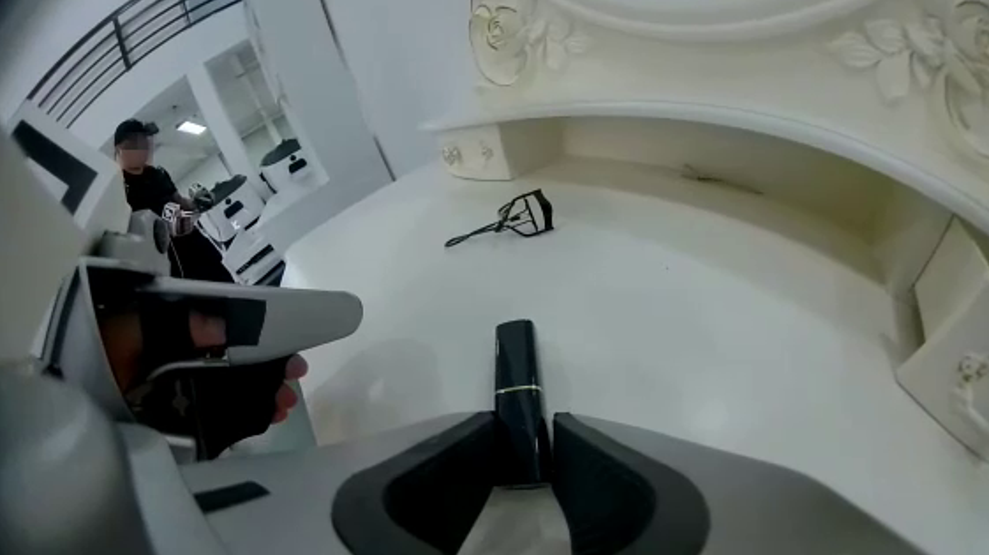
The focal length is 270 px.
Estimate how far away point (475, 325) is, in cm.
16.6
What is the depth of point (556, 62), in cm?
27.9
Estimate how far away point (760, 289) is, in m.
0.133
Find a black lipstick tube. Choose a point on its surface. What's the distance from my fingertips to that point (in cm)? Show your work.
Where the fingertips would meet: at (509, 409), depth ≈ 10.7 cm
Black lipstick tube: at (519, 395), depth ≈ 11.4 cm
Forward = object depth - fingertip depth = 11.4 - 10.7 = 0.7 cm
Right of the fingertips ≈ 0.4 cm
Down from the fingertips ≈ -0.3 cm
Straight-line distance = √(forward² + right² + down²) = √(0.7² + 0.4² + (-0.3)²) = 0.9 cm
